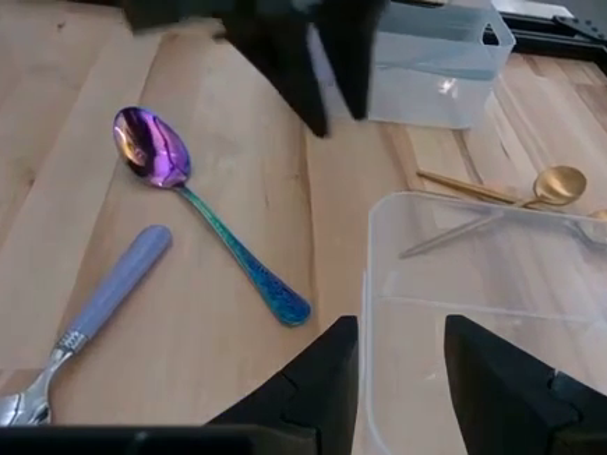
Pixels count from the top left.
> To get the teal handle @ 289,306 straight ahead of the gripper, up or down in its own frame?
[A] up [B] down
B
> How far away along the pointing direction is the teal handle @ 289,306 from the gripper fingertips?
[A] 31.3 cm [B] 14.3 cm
B
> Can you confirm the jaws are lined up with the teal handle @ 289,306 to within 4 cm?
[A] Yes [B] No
B
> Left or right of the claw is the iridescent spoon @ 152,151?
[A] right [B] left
B
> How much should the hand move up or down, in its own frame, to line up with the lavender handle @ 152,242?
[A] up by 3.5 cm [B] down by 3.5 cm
B
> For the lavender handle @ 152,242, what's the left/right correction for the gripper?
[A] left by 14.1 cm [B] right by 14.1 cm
A
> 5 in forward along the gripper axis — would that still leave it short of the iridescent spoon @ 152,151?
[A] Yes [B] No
A
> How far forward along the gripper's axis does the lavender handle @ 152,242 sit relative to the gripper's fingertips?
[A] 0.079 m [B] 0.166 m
B
